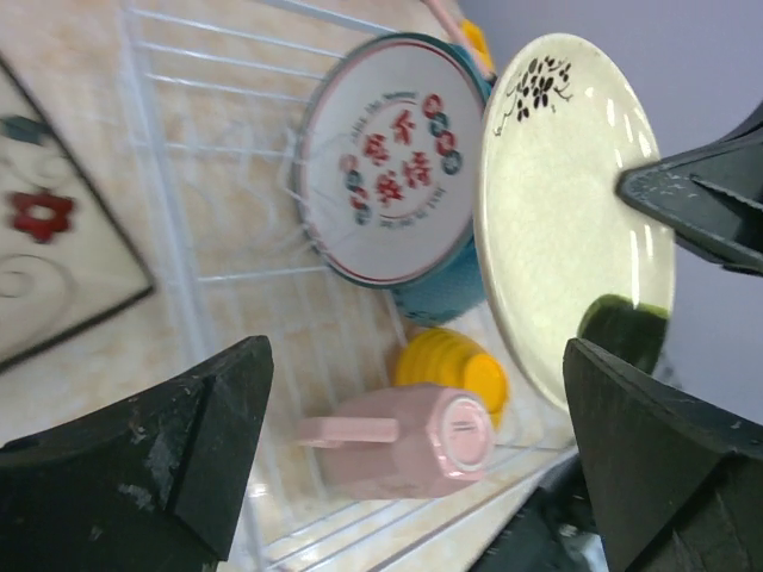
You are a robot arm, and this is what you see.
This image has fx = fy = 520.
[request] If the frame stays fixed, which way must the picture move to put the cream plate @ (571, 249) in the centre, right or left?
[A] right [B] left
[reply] B
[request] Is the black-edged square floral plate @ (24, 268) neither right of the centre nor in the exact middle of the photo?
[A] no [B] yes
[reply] B
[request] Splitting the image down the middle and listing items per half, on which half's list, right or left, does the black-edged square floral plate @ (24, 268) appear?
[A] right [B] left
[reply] B
